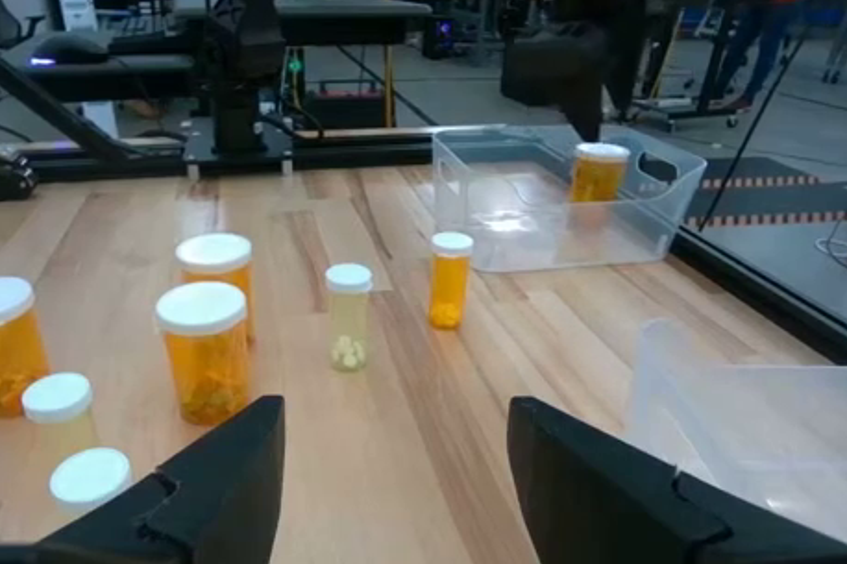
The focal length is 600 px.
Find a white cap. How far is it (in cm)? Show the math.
Location: (200, 309)
Edges: (156, 308), (245, 308)
Size in the image = 245 - 156 = 89 px
True size ~ 4.5 cm
Depth = focal length * true size / size in the image = 600 * 4.5 / 89 = 30.3 cm
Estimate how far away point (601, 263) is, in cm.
50.0
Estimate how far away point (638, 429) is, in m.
0.32
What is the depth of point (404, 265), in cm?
50.3
